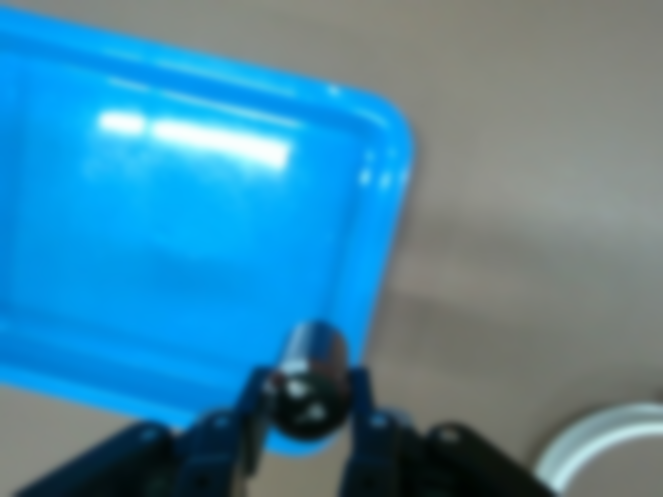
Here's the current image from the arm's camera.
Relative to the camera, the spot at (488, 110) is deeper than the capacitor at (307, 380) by 0.148 m.
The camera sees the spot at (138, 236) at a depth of 0.303 m.
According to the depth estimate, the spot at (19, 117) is 0.291 m from the camera.
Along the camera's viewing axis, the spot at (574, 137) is 0.277 m out.
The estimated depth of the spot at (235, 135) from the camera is 0.286 m.
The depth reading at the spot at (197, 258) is 0.304 m.
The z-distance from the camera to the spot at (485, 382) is 0.314 m.
